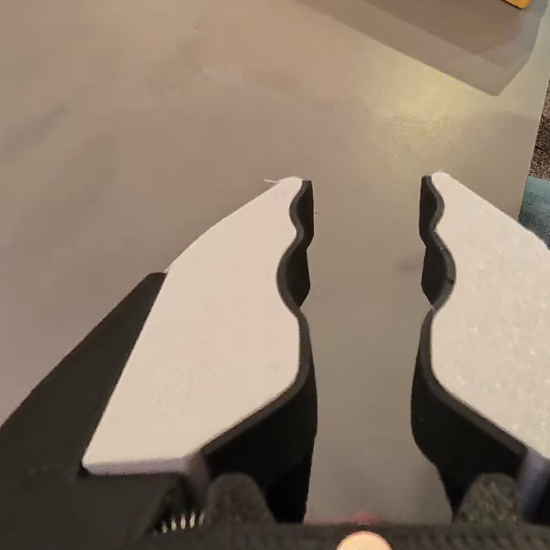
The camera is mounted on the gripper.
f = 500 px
viewer distance to the spot at pixel (168, 123) (inches): 11.4
the spot at pixel (507, 34) farther than the spot at pixel (112, 354) by (inches): 10.9
estimated depth of the spot at pixel (59, 392) (inches): 3.2
range to the spot at pixel (379, 386) (inches): 9.5
viewer distance to the spot at pixel (78, 393) (inches): 3.1
